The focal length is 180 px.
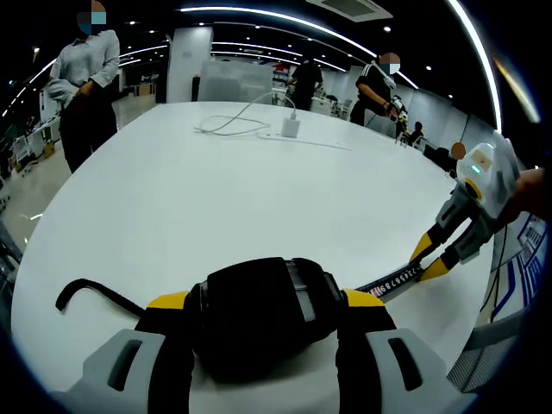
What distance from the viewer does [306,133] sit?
0.551 m

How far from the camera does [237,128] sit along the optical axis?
470 mm

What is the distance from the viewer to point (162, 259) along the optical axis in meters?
0.150

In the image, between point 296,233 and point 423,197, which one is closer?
point 296,233

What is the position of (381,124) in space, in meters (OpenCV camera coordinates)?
(0.919, -0.713, 1.206)

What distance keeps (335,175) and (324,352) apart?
31.4 cm

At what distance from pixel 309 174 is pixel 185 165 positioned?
8.75 inches

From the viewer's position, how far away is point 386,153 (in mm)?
646

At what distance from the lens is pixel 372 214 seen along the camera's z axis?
27.2cm

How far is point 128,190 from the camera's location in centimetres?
20.9

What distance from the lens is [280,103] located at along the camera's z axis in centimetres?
294.2

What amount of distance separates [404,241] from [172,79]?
16.945 feet

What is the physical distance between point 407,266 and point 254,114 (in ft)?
2.262

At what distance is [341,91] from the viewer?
4939mm

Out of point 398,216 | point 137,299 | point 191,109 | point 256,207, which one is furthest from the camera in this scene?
point 191,109

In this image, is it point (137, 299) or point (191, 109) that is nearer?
point (137, 299)

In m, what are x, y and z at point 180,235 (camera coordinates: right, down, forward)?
(-0.098, 0.027, 0.177)

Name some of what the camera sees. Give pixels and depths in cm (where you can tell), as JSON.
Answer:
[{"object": "black tape measure case", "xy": [260, 315], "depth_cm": 6.4}, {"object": "black strap", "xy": [101, 288]}]
